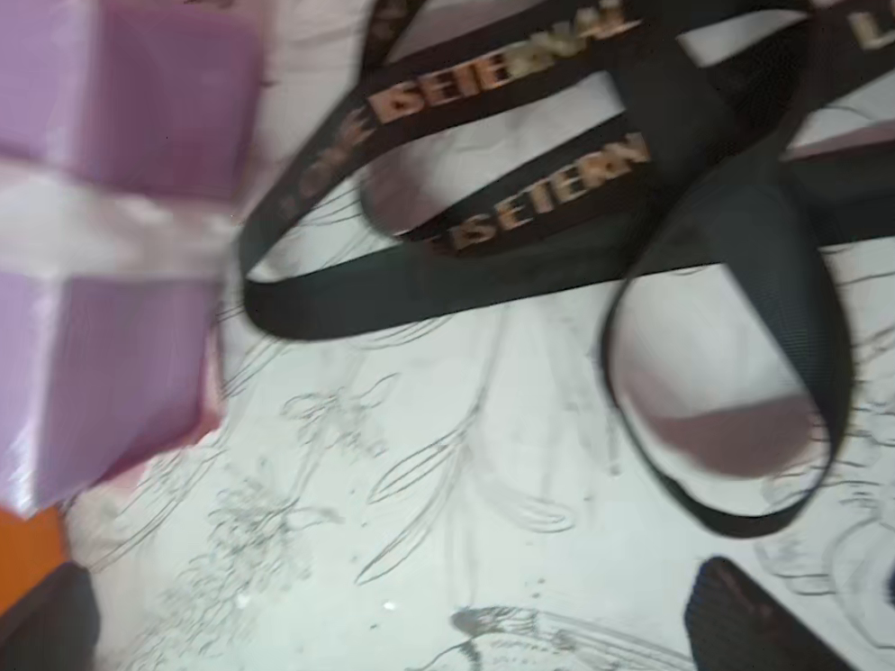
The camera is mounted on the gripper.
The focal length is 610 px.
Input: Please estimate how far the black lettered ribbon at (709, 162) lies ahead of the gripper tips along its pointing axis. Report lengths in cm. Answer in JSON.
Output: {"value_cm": 11}
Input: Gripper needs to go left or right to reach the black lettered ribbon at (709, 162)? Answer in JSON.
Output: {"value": "right"}
